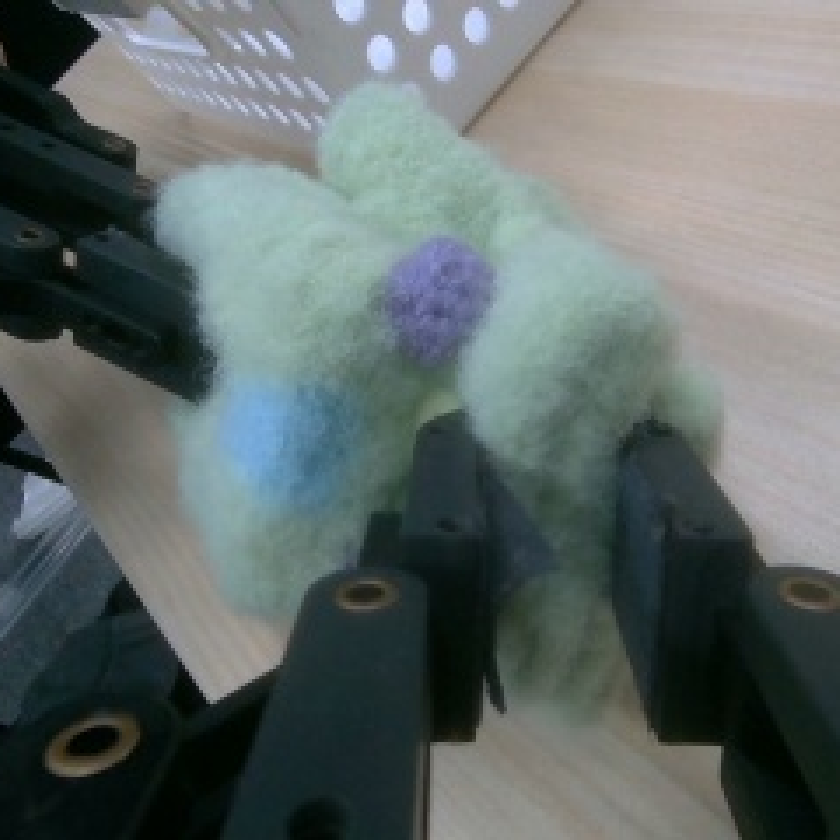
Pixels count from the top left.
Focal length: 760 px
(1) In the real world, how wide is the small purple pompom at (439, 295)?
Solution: To grasp the small purple pompom at (439, 295), the gripper must open about 1.2 cm.
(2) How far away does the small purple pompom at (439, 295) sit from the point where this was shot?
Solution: The small purple pompom at (439, 295) has a depth from the camera of 9.0 cm.
